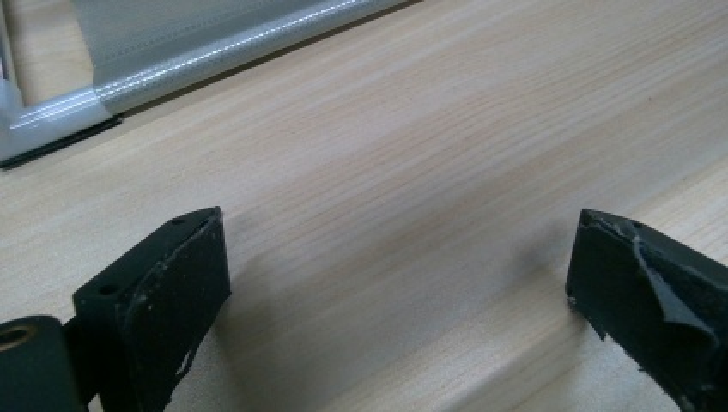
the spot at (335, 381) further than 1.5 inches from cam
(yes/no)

Yes

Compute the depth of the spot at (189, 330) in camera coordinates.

Approx. 2.9 inches

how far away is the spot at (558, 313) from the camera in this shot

Approx. 3.8 inches

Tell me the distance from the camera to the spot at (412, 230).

Approx. 4.2 inches

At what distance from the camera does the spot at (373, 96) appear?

Approx. 5.1 inches

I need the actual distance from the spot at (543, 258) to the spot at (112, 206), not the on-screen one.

Approx. 5.0 inches

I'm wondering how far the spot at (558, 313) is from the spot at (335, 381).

Approx. 2.3 inches

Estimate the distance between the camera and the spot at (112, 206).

Approx. 4.4 inches

